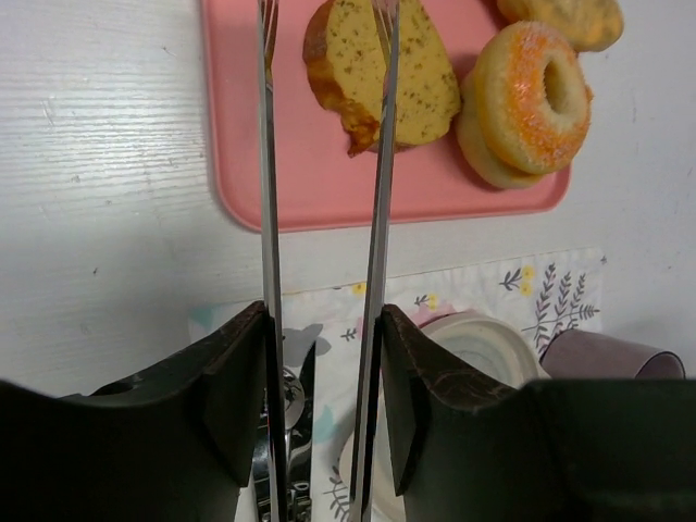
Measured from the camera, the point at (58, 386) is 239 mm away.
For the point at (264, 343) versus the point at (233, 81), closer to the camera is the point at (264, 343).
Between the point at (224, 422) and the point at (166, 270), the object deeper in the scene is the point at (166, 270).
